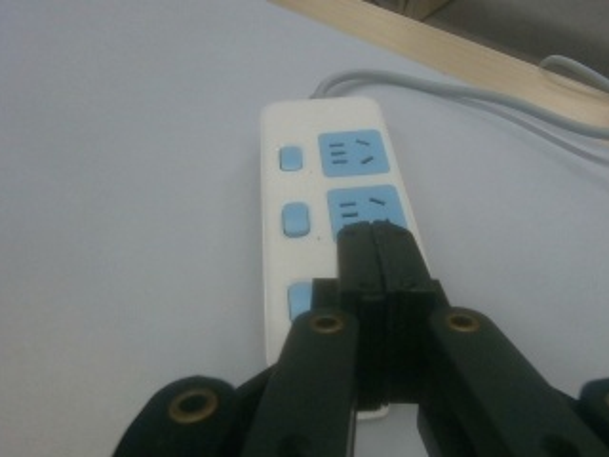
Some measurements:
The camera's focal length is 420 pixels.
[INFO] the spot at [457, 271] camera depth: 206 millimeters
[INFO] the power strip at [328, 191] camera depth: 202 millimeters
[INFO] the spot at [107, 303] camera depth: 205 millimeters
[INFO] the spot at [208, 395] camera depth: 61 millimeters
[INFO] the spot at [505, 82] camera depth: 334 millimeters
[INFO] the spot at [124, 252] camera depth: 223 millimeters
